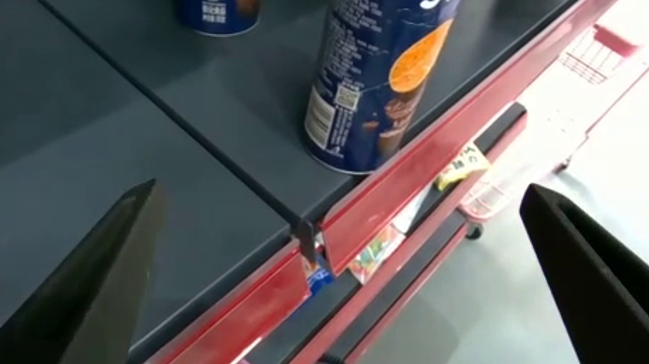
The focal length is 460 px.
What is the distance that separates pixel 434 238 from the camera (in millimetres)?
1311

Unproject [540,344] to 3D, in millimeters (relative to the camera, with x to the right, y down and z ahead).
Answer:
(621, 472, 1339)

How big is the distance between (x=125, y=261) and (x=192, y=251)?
151 mm

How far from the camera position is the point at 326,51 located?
26.0cm

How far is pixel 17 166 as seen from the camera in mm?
258

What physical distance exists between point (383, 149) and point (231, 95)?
0.366 feet

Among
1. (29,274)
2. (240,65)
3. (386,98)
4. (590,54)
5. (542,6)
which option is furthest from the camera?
(590,54)

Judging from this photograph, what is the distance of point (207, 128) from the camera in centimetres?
30.2

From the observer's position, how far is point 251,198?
271 millimetres

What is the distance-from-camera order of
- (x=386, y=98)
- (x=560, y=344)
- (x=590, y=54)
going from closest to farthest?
(x=386, y=98), (x=590, y=54), (x=560, y=344)

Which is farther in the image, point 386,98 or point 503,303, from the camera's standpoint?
point 503,303

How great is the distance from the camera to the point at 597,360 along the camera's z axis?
0.10 metres

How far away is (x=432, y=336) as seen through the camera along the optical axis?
1.26 m

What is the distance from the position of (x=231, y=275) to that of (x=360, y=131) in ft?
0.36

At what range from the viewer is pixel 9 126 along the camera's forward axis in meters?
0.27

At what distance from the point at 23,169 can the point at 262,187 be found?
5.26 inches

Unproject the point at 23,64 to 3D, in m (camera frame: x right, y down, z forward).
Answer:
(-0.199, -0.077, 0.309)

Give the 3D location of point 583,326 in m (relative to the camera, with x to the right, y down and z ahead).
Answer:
(0.057, 0.032, 0.102)

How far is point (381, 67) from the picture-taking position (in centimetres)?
24.7

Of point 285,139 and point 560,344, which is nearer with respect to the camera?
point 285,139

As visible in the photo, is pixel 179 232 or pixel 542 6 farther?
pixel 542 6

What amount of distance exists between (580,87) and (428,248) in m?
0.53

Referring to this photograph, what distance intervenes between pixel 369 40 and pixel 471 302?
126.4cm
